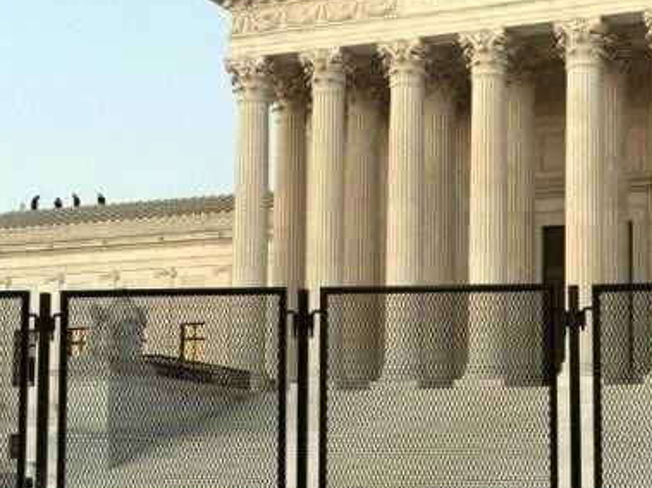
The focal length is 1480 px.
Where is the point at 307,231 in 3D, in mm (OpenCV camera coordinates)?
(-691, -470, 55229)

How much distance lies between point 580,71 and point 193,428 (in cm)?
3726

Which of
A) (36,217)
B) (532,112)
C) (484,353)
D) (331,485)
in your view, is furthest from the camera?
(36,217)

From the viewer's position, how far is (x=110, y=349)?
14388 mm

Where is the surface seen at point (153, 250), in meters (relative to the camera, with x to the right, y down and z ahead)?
(-7.69, 0.29, 66.96)

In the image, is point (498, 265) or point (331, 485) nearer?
point (331, 485)

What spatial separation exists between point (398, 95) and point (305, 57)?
13.1 ft

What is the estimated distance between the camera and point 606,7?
49.3m

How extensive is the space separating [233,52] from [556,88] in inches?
478

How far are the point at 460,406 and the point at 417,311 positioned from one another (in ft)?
69.9

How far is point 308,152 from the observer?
186 ft

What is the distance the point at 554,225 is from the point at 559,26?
28.8 ft

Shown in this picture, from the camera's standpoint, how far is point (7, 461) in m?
12.4

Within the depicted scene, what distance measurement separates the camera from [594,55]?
49209 mm

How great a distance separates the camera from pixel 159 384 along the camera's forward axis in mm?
15413

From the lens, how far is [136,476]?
12.1 m

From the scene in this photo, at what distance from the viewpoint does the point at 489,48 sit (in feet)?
166

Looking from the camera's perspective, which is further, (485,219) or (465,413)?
(485,219)

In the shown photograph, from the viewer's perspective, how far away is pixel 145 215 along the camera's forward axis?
70.7 metres

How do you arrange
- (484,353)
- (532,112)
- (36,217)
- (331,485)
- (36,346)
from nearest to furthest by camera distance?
(36,346) → (331,485) → (484,353) → (532,112) → (36,217)

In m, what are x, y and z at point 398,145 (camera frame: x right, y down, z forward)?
(2.50, -3.40, 51.31)

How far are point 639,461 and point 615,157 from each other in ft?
128

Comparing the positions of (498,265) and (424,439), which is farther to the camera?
(498,265)
